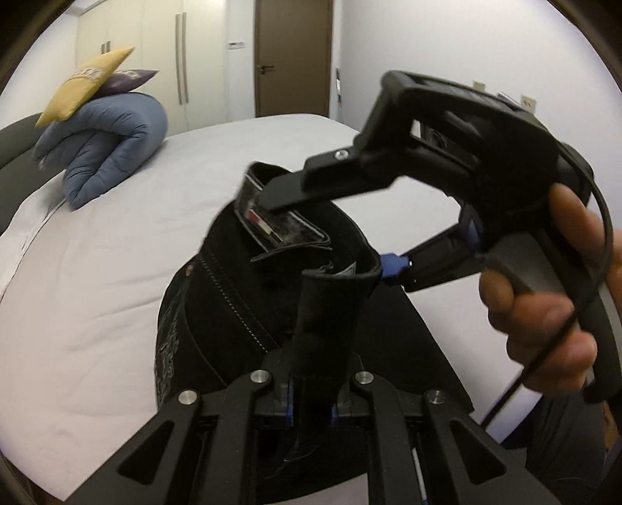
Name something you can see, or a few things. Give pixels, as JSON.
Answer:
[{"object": "yellow pillow", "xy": [86, 86]}, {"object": "bed", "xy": [97, 252]}, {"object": "black pants", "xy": [233, 310]}, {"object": "brown door", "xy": [294, 58]}, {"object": "rolled blue duvet", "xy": [112, 143]}]

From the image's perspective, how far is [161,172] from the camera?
2.170ft

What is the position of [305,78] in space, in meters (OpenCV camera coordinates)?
(-0.044, -2.128, 2.052)

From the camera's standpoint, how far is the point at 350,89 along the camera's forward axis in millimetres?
2051

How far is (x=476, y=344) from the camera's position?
245 mm

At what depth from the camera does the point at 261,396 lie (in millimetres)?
73

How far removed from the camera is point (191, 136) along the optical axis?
103.5cm

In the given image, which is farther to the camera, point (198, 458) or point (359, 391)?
point (359, 391)

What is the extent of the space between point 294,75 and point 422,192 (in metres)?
2.479

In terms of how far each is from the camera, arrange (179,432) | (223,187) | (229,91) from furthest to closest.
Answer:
(229,91)
(223,187)
(179,432)

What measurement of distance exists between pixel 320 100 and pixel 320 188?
9.602 ft

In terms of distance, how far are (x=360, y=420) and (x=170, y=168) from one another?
2.891ft

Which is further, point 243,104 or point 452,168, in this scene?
point 243,104

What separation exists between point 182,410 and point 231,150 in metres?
0.893

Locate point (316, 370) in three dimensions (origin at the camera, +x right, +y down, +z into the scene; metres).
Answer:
(0.002, 0.035, 0.077)

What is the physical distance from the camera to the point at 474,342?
0.248 meters

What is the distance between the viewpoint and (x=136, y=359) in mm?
224

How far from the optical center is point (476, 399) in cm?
19.4
